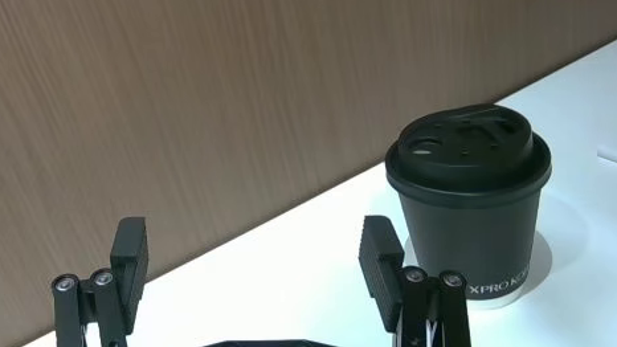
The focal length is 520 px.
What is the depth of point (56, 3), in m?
0.34
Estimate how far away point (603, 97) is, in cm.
49.2
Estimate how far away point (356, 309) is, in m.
0.34
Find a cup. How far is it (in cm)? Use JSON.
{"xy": [468, 167], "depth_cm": 27.1}
